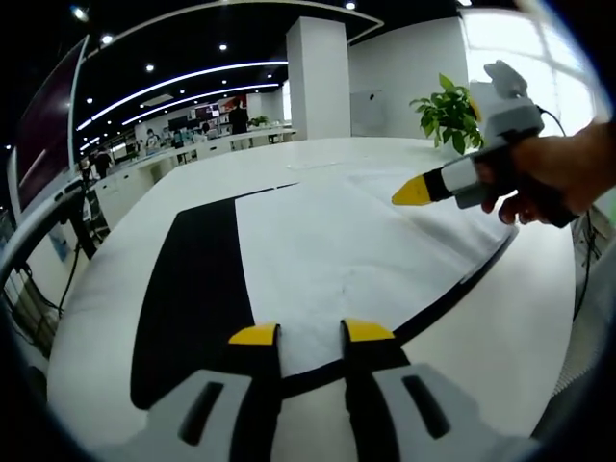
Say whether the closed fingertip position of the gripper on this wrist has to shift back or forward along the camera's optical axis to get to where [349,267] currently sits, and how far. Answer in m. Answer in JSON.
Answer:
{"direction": "forward", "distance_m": 0.049}

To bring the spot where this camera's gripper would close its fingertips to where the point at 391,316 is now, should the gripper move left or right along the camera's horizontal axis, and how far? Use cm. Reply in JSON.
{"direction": "right", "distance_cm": 5.1}

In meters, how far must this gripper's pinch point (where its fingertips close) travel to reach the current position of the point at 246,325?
0.049

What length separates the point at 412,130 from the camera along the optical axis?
7.724ft

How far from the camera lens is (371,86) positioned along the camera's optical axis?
273.3cm

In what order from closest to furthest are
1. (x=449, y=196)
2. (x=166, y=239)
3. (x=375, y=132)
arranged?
1. (x=449, y=196)
2. (x=166, y=239)
3. (x=375, y=132)

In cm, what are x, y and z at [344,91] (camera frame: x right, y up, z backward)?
(49.4, 203.5, -243.4)

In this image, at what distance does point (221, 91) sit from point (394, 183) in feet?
22.713

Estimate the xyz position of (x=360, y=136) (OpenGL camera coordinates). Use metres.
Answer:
(0.920, 1.739, -3.357)

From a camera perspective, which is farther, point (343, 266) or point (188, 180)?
point (188, 180)

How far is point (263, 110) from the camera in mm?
5727

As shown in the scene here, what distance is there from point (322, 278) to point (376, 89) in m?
3.643

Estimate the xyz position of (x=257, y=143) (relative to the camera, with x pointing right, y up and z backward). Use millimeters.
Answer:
(-1240, 2044, -4344)

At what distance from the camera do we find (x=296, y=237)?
0.689ft

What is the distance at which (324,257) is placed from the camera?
179 millimetres

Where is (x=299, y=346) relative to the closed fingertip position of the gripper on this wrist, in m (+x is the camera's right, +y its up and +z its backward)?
(-0.010, -0.012, 0.007)

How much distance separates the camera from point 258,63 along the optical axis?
3.482 m

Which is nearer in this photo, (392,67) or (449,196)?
(449,196)

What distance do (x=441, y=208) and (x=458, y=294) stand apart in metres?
0.143

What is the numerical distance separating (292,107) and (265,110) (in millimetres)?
3858

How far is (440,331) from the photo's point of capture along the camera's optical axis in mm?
105

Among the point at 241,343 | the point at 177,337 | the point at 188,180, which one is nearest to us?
the point at 241,343

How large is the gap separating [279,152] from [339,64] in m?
2.614

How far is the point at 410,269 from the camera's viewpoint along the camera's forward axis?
0.494 ft

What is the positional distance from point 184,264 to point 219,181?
12.51 inches

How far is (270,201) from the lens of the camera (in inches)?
11.77
